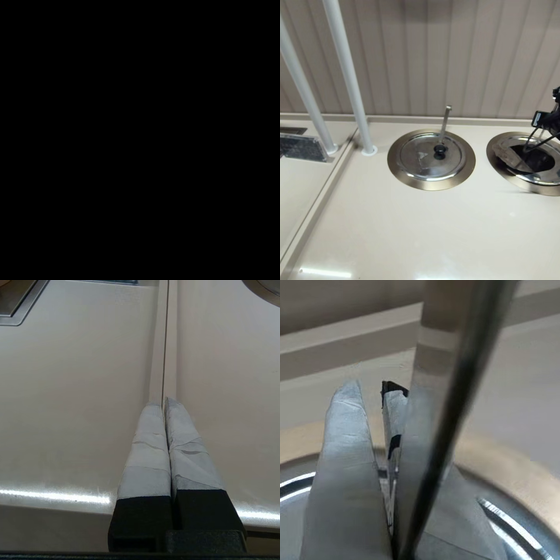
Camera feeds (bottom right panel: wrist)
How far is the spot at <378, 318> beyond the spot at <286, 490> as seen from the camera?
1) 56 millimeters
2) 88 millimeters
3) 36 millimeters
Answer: 3
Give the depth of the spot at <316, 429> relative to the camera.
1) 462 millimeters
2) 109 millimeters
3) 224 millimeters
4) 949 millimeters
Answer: 3
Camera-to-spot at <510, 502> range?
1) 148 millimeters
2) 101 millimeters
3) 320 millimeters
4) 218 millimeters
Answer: 4
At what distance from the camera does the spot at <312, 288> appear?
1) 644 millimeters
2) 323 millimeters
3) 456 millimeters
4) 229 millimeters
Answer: 4
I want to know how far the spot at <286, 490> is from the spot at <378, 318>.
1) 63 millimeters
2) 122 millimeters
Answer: 2
